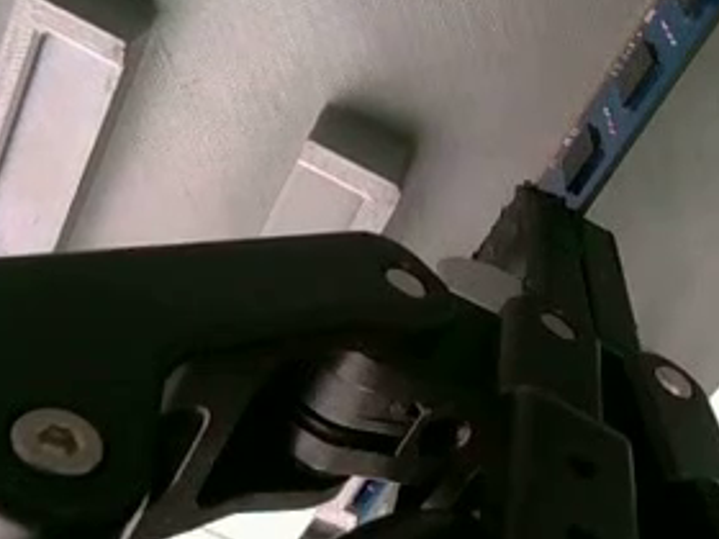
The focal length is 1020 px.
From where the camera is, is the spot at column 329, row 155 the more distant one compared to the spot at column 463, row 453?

Yes.

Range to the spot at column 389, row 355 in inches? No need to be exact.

4 in.

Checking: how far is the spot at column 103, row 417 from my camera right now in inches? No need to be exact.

3 in.

